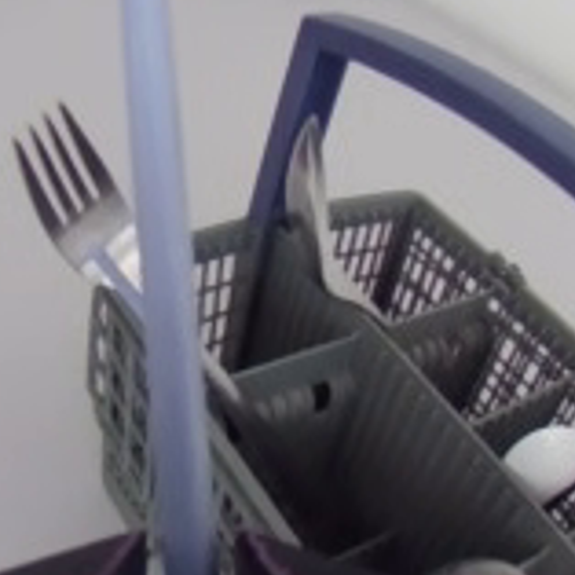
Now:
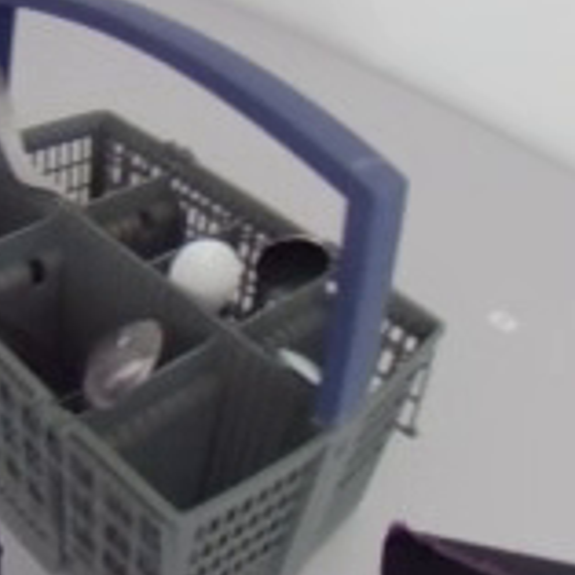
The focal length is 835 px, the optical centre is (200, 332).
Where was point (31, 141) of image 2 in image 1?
[328, 219]
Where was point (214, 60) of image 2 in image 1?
out of view
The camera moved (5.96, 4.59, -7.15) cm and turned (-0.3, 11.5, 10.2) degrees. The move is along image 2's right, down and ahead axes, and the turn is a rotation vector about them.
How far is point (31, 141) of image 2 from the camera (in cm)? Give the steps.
In image 1: (328, 219)
Lens distortion: too large to triangulate
Depth by eye ≈ 39.9 cm
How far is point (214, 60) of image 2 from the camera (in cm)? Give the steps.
In image 1: out of view, so can't triangulate
Depth by eye ≈ 25.2 cm
